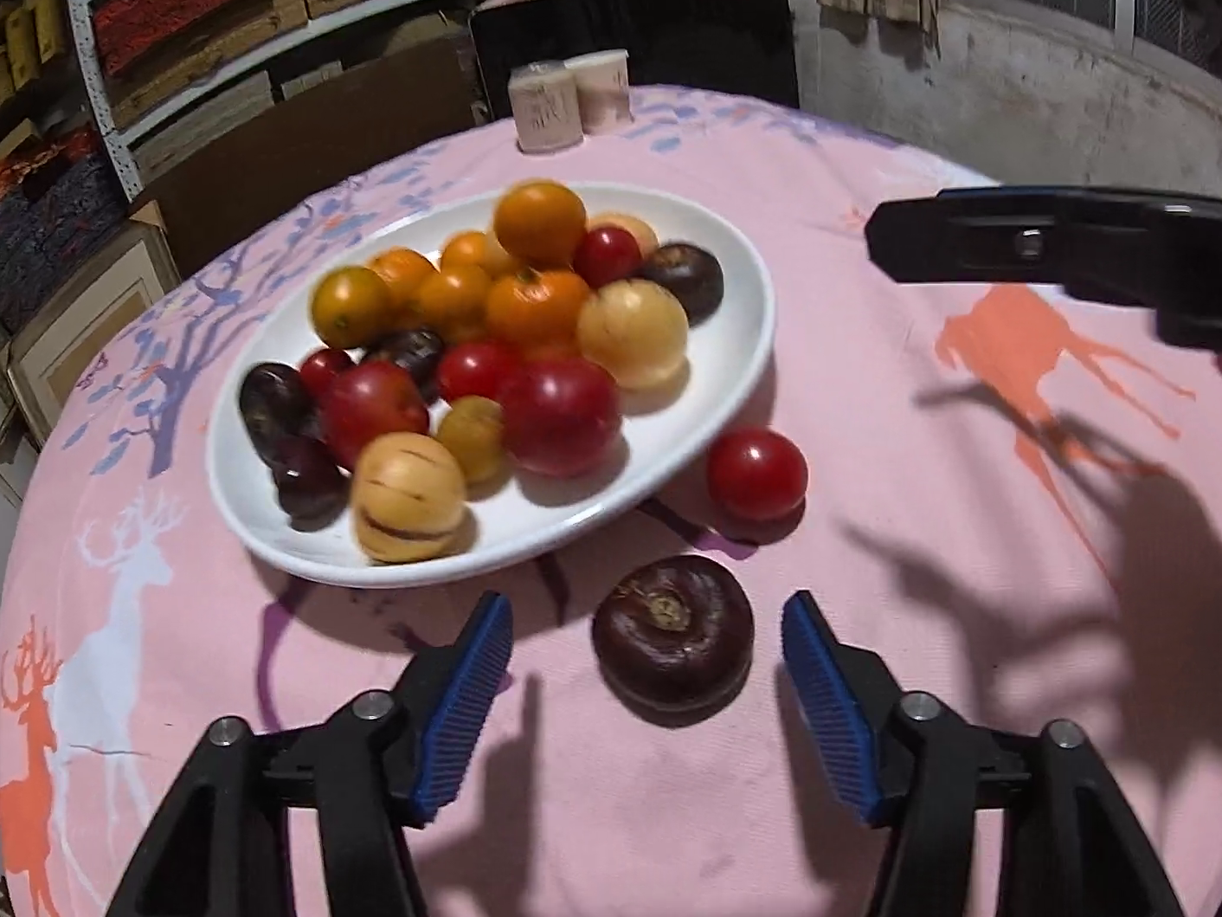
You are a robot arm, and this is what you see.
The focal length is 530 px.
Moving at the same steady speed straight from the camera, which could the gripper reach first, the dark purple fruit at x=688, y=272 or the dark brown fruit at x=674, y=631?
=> the dark brown fruit
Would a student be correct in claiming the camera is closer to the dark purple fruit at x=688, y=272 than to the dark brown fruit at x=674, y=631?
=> no
